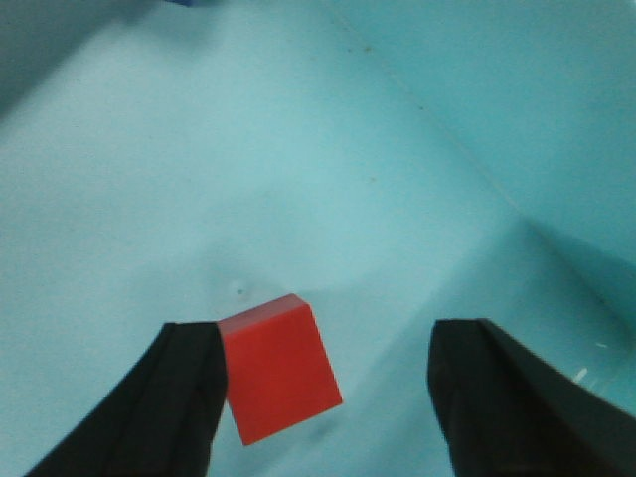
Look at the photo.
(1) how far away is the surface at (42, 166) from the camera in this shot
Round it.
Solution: 18 centimeters
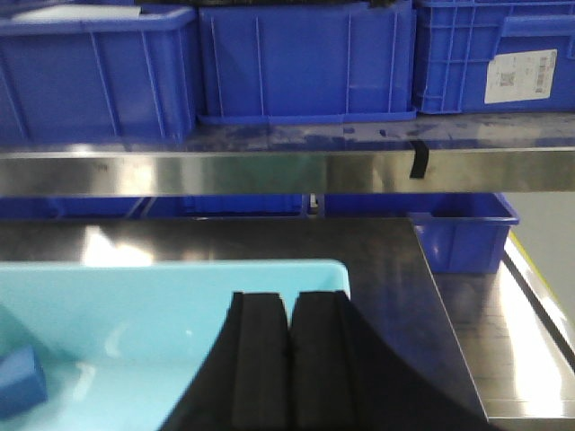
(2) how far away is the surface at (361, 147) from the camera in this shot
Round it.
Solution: 56 centimeters
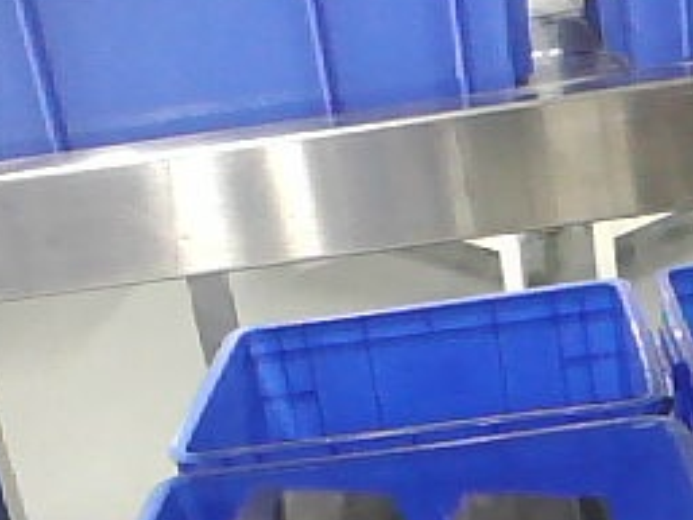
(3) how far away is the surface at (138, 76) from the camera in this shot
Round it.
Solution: 64 centimeters
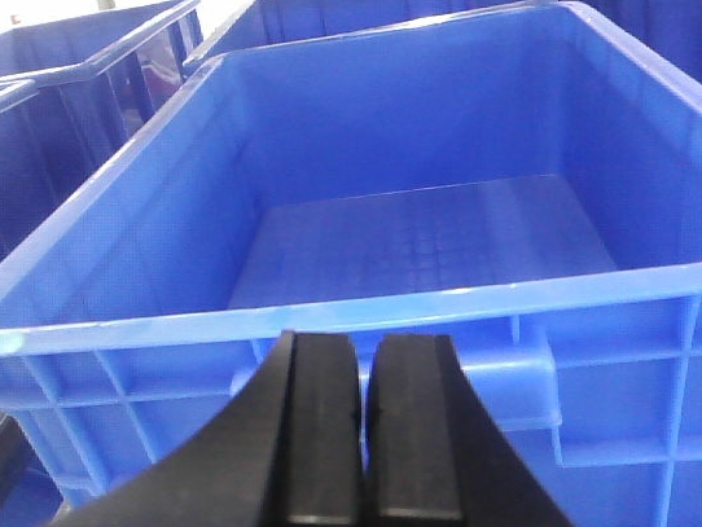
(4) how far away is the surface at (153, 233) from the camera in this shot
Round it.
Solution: 39 centimeters
